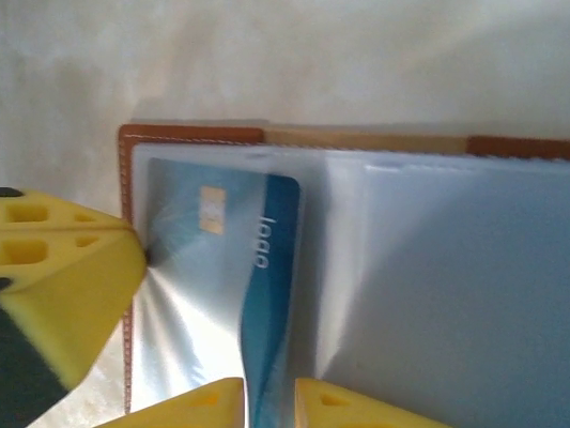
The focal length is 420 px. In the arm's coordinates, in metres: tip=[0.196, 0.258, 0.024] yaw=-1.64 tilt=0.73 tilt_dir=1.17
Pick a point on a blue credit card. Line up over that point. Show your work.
Blue credit card: pixel (224, 225)
Spot straight below the gripper: (284, 389)
Offset right in the image ≈ -0.021 m
Offset up in the image ≈ 0.036 m
Image right, in the arm's axes = (cos(yaw), sin(yaw)) = (cos(-1.64), sin(-1.64)) = (-0.069, -0.998)
Image up, in the arm's axes = (-sin(yaw), cos(yaw)) = (0.998, -0.069)
Move = offset right × image right + offset up × image up = -0.021 × (-0.069, -0.998) + 0.036 × (0.998, -0.069) = (0.037, 0.018) m
New position = tip + move = (0.196, 0.258) + (0.037, 0.018) = (0.233, 0.276) m
Distance to move = √(0.037² + 0.018²) = 0.041 m
Lined up to begin with (within 0.02 m)? 0.041 ≥ 0.02, so no
